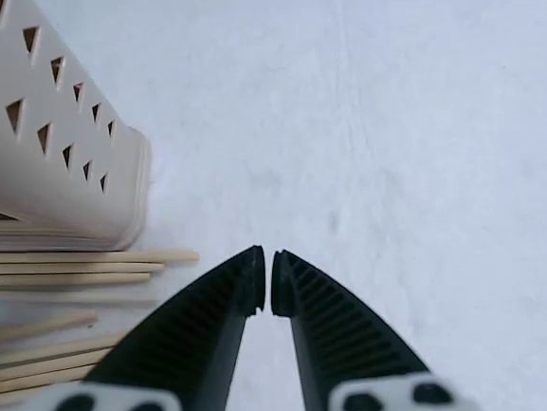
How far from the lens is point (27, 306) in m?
0.228

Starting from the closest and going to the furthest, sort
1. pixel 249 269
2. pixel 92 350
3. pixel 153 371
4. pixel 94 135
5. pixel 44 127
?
pixel 153 371 < pixel 249 269 < pixel 44 127 < pixel 94 135 < pixel 92 350

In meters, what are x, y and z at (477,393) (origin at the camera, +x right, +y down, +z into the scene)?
(0.099, 0.091, 0.210)

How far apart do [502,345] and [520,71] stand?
156mm

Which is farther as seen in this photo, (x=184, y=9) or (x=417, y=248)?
(x=184, y=9)

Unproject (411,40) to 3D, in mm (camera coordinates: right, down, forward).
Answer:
(84, -100, 261)

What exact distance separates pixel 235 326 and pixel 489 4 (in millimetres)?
262

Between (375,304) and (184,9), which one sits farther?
(184,9)

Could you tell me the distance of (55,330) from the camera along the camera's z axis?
22.5cm

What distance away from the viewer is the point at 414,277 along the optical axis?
225 millimetres

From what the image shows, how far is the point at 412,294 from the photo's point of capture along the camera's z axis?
0.223 meters

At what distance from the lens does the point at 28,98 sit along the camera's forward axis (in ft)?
0.450

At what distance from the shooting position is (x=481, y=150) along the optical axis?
24.1cm

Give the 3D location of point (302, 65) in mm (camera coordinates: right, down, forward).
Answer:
(18, -85, 260)

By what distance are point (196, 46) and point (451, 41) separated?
155 mm

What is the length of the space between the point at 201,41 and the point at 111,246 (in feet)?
0.444

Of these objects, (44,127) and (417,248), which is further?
(417,248)

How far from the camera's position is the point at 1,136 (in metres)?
0.125

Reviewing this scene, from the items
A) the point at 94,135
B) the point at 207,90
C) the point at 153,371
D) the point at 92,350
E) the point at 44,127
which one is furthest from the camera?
the point at 207,90

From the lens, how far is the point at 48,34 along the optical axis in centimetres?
14.9

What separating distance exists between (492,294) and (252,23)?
0.684 feet

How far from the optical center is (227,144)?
248mm

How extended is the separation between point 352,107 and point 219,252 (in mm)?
113
